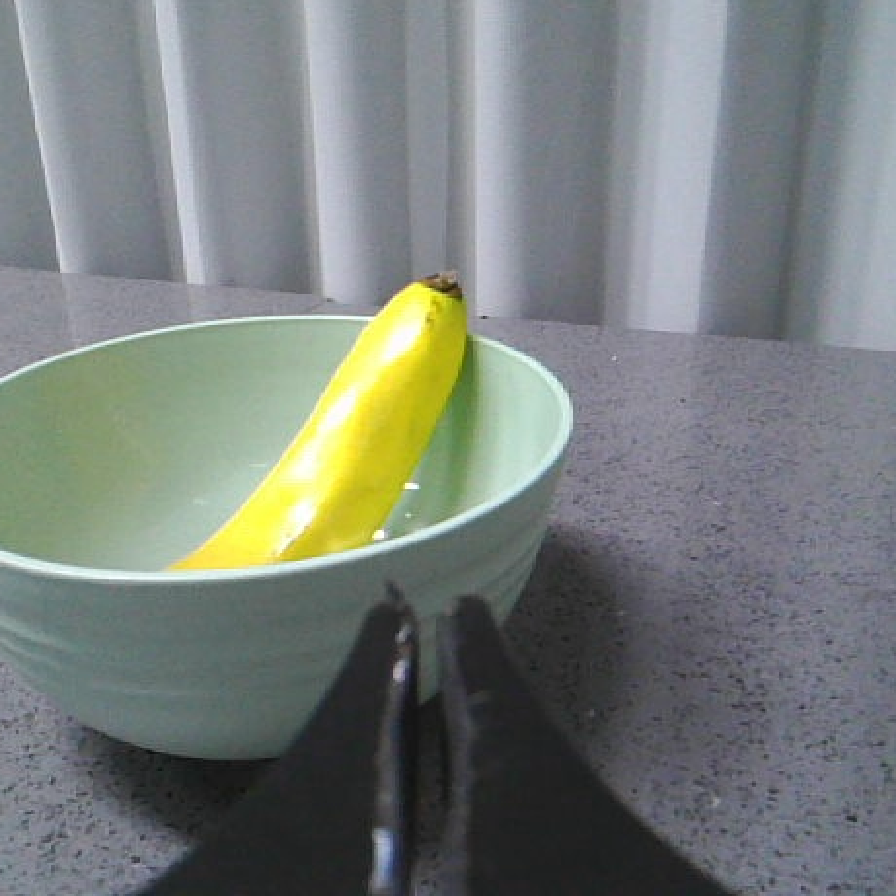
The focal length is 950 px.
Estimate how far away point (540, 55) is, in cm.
64.5
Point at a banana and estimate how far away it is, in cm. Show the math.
Position in the image: (349, 441)
Opposite edges: (307, 419), (400, 494)
Size in the image = sqrt((400 - 307)**2 + (494 - 419)**2) = 119 px
Physical size ~ 4.3 cm
Depth = focal length * physical size / size in the image = 950 * 4.3 / 119 = 34.3 cm
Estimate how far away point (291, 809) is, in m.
0.073
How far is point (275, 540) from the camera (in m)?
0.317
